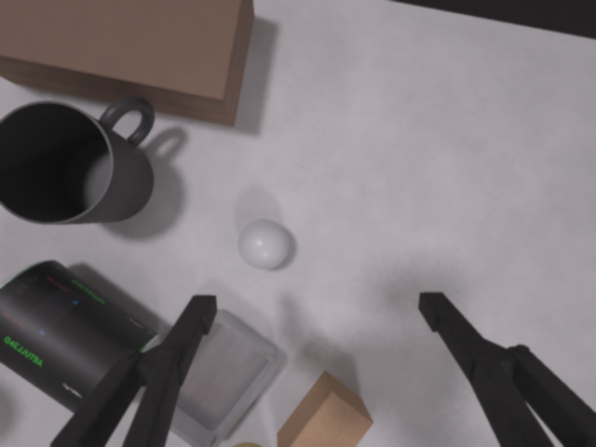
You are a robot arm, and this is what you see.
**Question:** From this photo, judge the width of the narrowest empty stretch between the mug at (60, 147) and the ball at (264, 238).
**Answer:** roughly 86 millimeters

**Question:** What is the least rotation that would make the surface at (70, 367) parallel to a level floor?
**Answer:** roughly 7 deg

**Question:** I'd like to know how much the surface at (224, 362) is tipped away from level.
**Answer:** roughly 0 deg

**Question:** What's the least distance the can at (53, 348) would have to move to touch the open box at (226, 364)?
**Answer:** roughly 19 millimeters

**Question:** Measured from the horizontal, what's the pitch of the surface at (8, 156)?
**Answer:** roughly 89 deg

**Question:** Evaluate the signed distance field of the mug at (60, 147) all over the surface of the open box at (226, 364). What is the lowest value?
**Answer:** roughly 109 millimeters

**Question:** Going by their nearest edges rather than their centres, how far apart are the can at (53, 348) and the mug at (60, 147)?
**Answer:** roughly 35 millimeters

